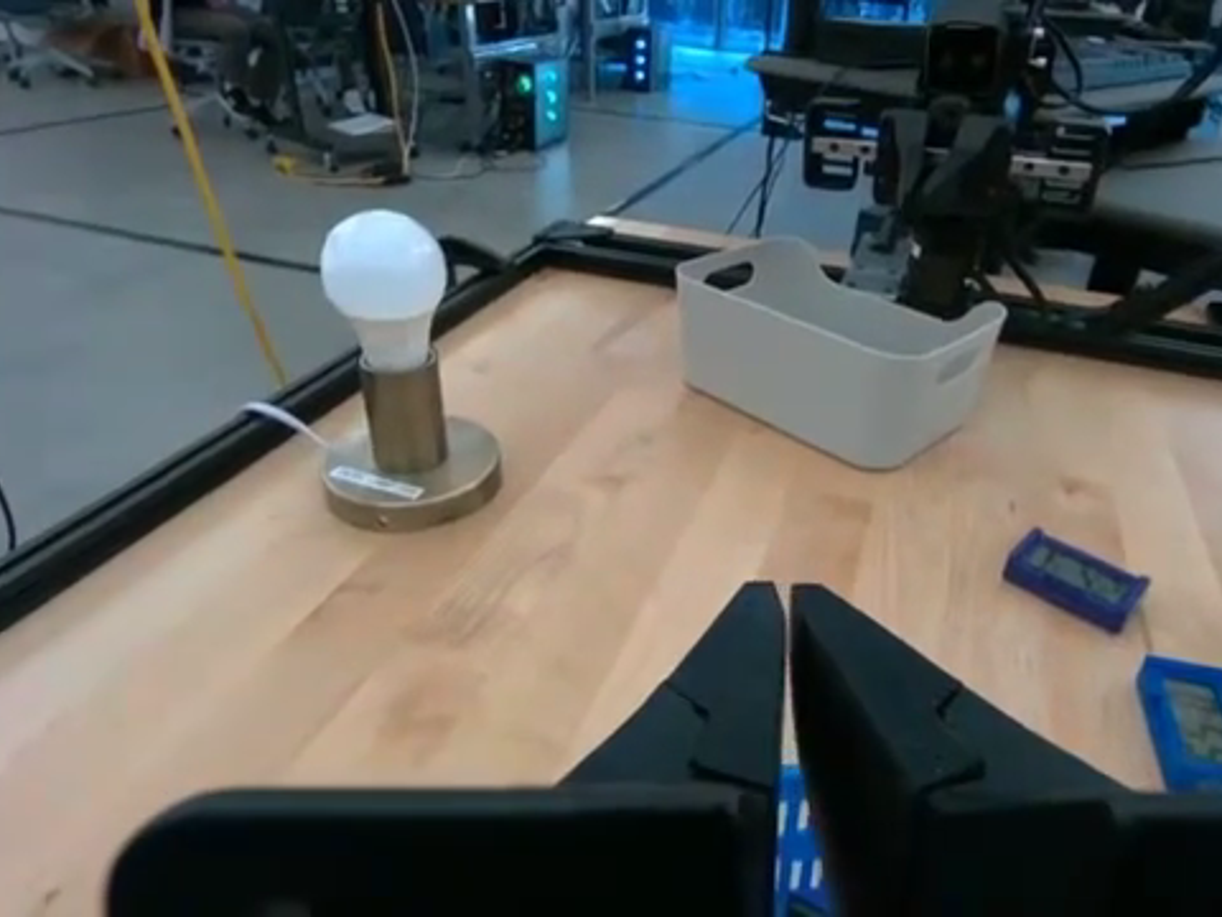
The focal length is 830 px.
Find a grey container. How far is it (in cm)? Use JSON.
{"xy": [836, 365], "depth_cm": 49.3}
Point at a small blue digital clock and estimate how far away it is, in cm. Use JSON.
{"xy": [1210, 760], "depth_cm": 32.1}
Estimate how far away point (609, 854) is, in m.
0.04
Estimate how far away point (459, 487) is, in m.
0.44
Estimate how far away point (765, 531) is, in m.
0.46
